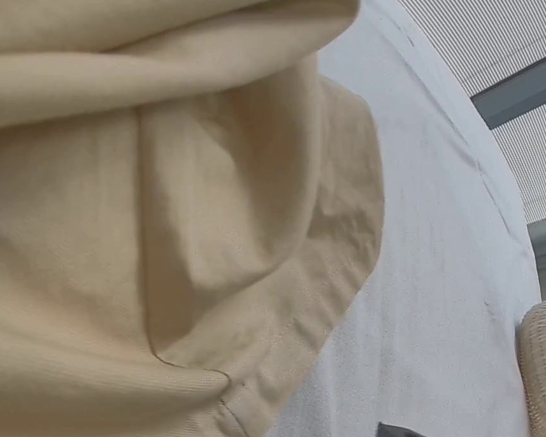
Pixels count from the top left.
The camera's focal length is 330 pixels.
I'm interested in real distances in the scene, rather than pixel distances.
Point (474, 268) lies at a distance from point (368, 130) of about 12 inches.
The picture puts point (448, 124) at a depth of 21 inches.
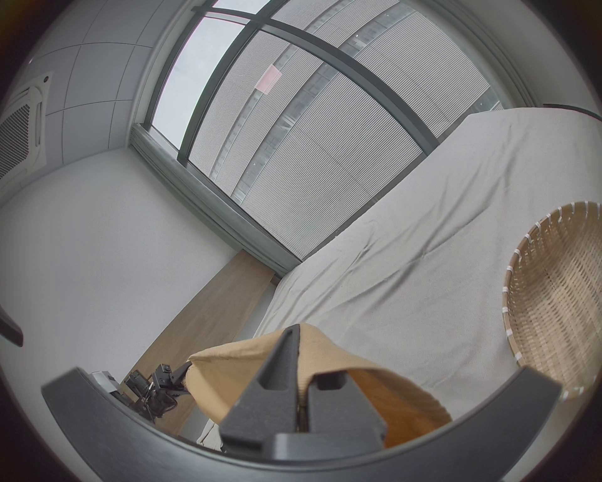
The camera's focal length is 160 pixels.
Point (196, 168) lies at a distance from point (401, 260) of about 73 inches.
The picture puts point (387, 277) at a depth of 18 inches.
